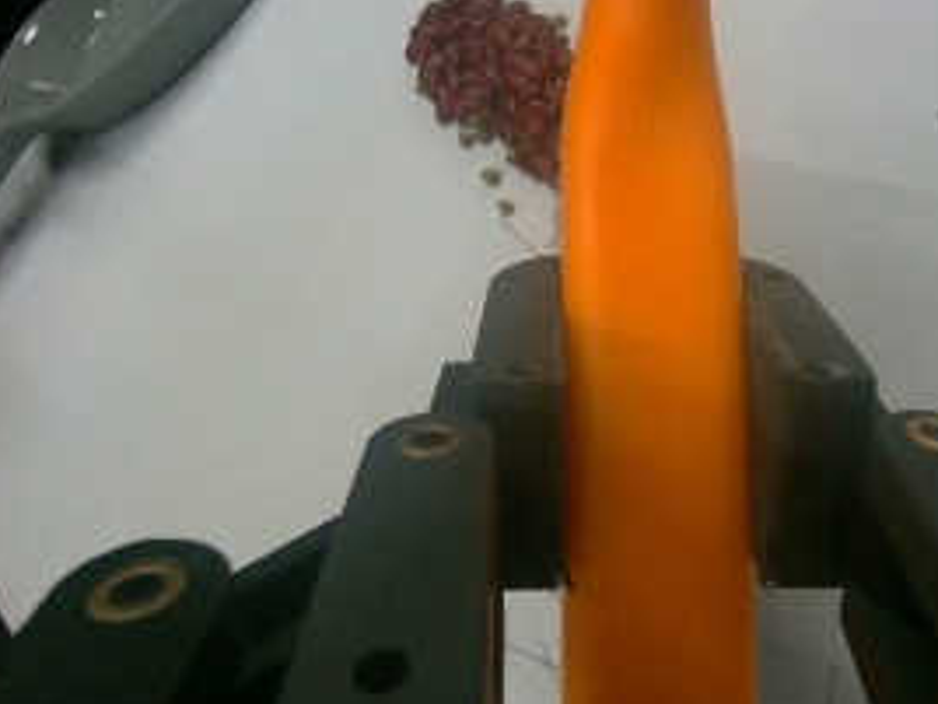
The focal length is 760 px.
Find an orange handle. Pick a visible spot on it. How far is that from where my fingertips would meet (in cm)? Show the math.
Where the fingertips would meet: at (643, 373), depth ≈ 11.2 cm
Orange handle: at (659, 600), depth ≈ 8.6 cm
Forward = object depth - fingertip depth = 8.6 - 11.2 = -2.6 cm
Right of the fingertips ≈ 0.0 cm
Down from the fingertips ≈ 2.4 cm
Distance = √(forward² + right² + down²) = √((-2.6)² + 0.0² + 2.4²) = 3.5 cm
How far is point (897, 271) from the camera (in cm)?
16.7
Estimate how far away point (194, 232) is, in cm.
31.9
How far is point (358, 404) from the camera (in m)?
0.228
